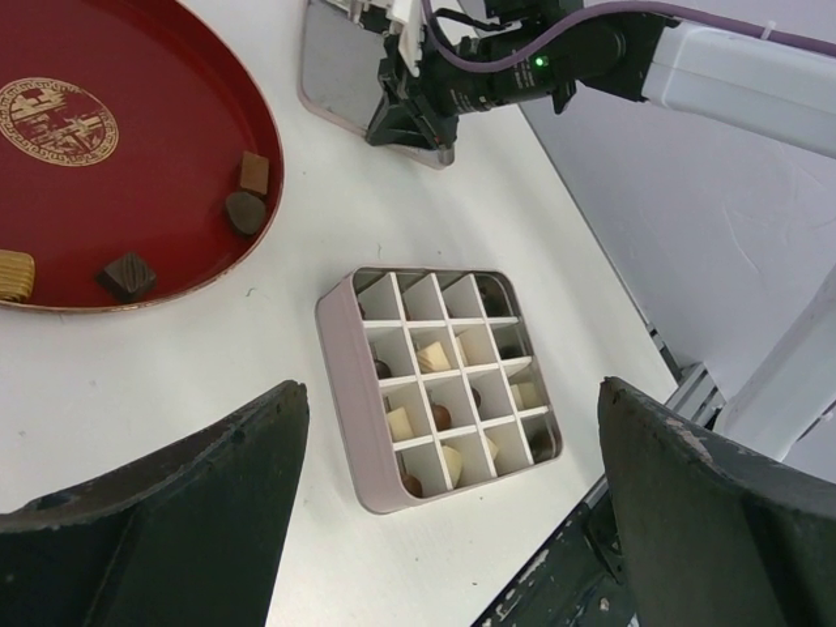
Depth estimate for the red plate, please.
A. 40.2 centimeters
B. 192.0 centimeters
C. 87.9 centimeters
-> A
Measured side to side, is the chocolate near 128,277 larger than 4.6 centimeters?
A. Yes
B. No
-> B
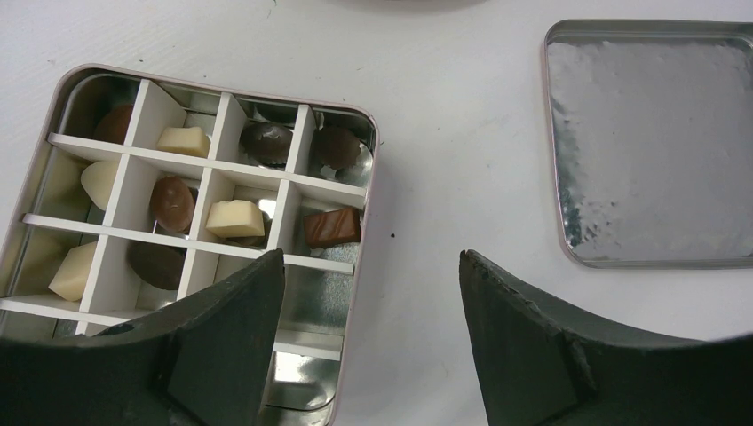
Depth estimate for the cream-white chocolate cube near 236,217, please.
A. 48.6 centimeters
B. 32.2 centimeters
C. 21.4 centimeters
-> C
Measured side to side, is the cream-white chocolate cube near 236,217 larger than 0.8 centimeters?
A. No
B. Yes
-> B
